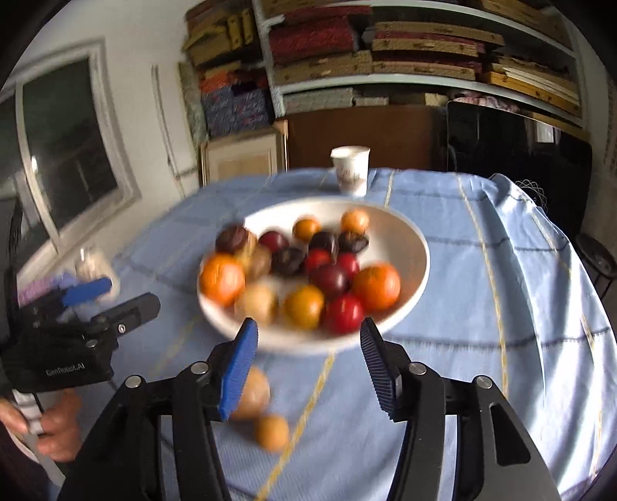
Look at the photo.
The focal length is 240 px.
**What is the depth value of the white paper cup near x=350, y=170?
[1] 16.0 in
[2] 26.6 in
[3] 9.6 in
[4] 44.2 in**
[1] 16.0 in

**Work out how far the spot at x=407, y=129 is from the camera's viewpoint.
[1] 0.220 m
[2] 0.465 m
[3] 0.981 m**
[3] 0.981 m

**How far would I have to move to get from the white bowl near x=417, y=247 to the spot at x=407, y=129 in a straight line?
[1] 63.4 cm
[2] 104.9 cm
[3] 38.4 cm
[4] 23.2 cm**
[2] 104.9 cm

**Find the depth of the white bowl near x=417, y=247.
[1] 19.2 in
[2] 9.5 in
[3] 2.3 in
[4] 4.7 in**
[2] 9.5 in

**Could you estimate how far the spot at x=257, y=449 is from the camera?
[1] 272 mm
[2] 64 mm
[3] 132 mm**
[3] 132 mm

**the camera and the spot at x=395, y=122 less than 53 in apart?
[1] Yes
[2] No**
[1] Yes

